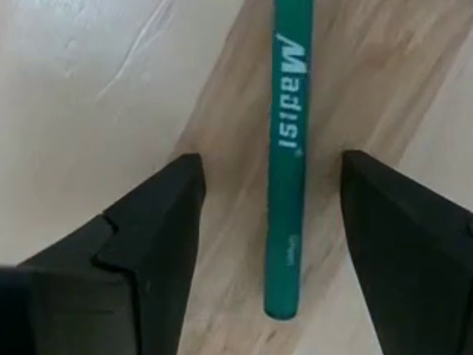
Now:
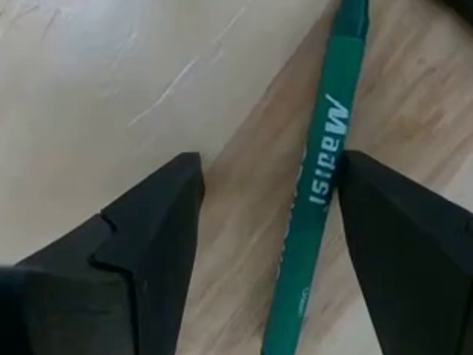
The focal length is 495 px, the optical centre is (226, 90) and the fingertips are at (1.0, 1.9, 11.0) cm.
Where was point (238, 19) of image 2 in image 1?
out of view
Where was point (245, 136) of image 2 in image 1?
[212, 93]
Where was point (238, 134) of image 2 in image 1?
[204, 93]
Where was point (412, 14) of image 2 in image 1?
out of view
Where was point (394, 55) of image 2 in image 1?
out of view
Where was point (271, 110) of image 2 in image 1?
[233, 61]
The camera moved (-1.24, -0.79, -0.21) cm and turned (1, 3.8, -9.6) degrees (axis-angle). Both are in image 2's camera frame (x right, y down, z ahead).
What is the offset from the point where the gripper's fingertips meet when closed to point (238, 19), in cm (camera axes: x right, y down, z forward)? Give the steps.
Same point in image 1: out of view, so can't triangulate
Depth by eye ~ 9.2 cm
Right of the camera = (x - centre x) * depth / focal length = (238 - 226) * 9.2 / 495 = 0.2 cm
Down from the camera = (y - centre y) * depth / focal length = (19 - 90) * 9.2 / 495 = -1.3 cm
Offset = (right, down, depth) - fingertips = (0.2, -1.3, 9.2) - (1.0, 1.9, 11.0) = (-0.8, -3.2, -1.8) cm
Would closing now pinch that exact spot? no
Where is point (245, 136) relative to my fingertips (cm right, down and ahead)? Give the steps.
Same point in image 1: (212, 93)
Lens distortion: small
With the camera's turn undone = (212, 93) rotated by (-1, -3.8, 9.6) degrees = (178, 96)
Parallax in x = 178 - 245 = -67 px
Pixels from centre = 178 - 226 = -48 px
Depth = (focal length * move right - pixels from centre * move ahead) / parallax = (495 * (-1.24) - (-48) * (-0.21)) / (-67) = (-613.8 - 10.08) / (-67) = -623.88 / (-67) = 9.3 cm
Right of the camera = (x - centre x) * depth / focal length = (245 - 226) * 9.3 / 495 = 0.4 cm
Down from the camera = (y - centre y) * depth / focal length = (136 - 90) * 9.3 / 495 = 0.9 cm
Offset = (right, down, depth) - fingertips = (0.4, 0.9, 9.3) - (1.0, 1.9, 11.0) = (-0.6, -1.0, -1.7) cm
Would closing now pinch that exact spot? maybe
